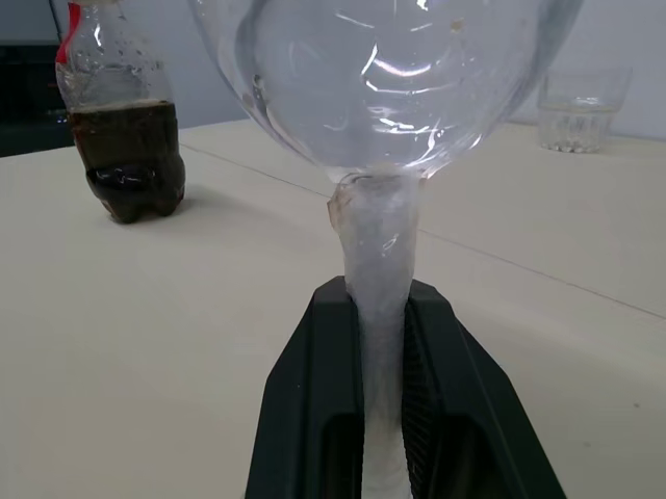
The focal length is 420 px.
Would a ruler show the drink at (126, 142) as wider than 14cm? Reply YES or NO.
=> NO
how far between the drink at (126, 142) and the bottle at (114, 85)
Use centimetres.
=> 4.0cm
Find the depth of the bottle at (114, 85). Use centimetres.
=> 29.4cm
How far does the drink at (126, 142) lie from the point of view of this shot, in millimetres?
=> 306mm
